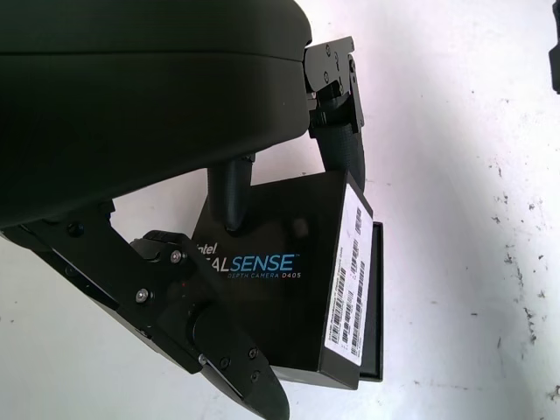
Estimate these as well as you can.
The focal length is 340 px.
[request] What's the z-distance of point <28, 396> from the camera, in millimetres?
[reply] roughly 212 millimetres
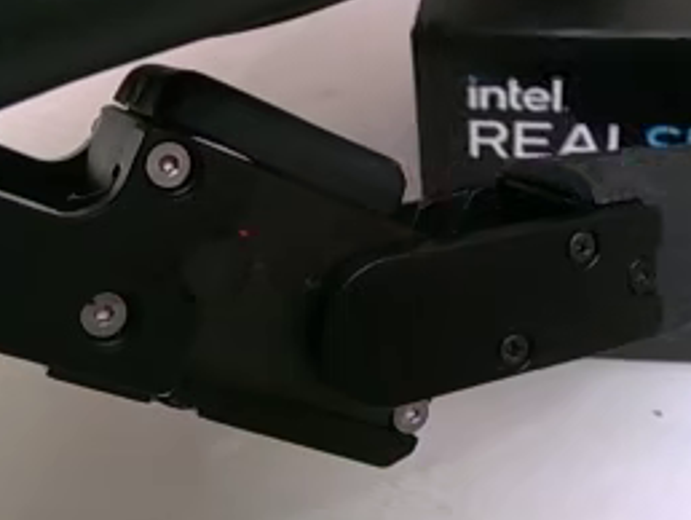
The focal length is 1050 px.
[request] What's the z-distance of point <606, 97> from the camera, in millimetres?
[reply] roughly 127 millimetres
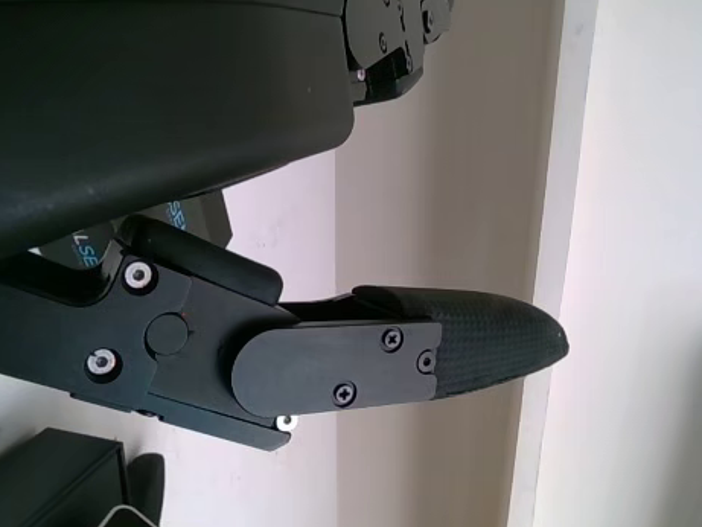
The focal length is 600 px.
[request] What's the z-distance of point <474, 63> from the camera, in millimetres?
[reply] roughly 350 millimetres
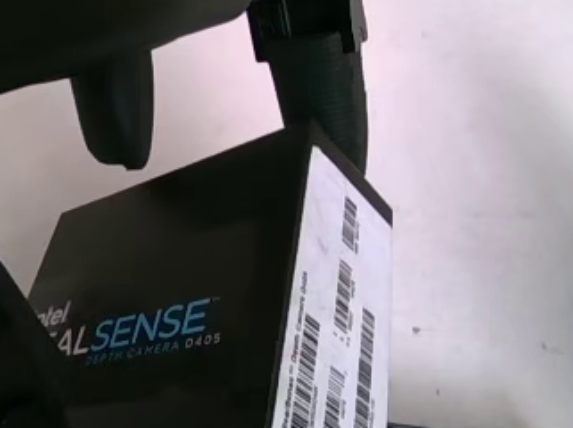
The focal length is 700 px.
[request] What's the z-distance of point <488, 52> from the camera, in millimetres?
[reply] roughly 352 millimetres
